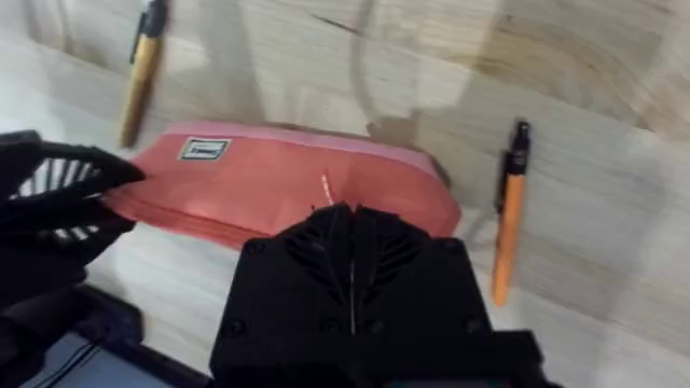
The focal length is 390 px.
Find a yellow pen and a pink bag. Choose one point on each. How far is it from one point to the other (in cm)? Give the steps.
Yellow pen: at (152, 22), depth ≈ 27.3 cm
Pink bag: at (240, 178), depth ≈ 24.7 cm
Gap in the image plane ≈ 12.9 cm
Depth gap = 27.3 - 24.7 = 2.6 cm
Distance = √(gap in the image plane² + depth gap²) = √(12.9² + 2.6²) = 13.2 cm
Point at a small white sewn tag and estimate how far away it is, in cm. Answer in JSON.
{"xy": [202, 149], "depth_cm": 27.4}
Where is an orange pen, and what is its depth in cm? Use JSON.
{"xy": [511, 188], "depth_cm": 25.2}
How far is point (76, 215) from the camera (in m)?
0.234
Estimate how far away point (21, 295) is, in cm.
21.6
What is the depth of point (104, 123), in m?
0.341
